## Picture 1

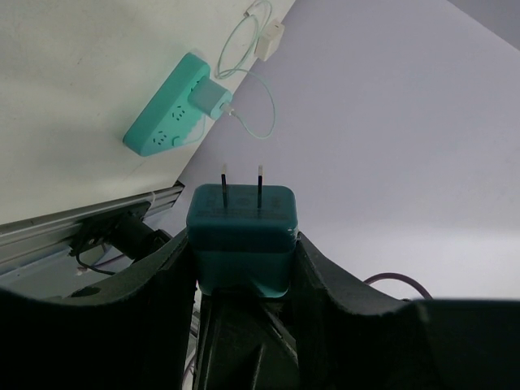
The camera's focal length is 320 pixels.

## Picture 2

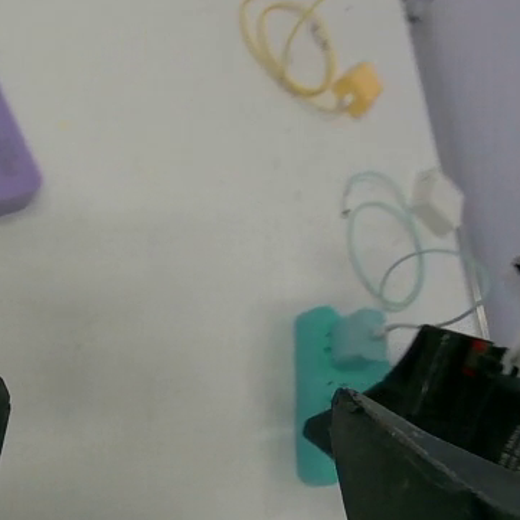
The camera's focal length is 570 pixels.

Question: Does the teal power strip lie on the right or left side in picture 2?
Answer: right

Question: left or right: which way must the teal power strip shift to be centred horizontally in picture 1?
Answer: right

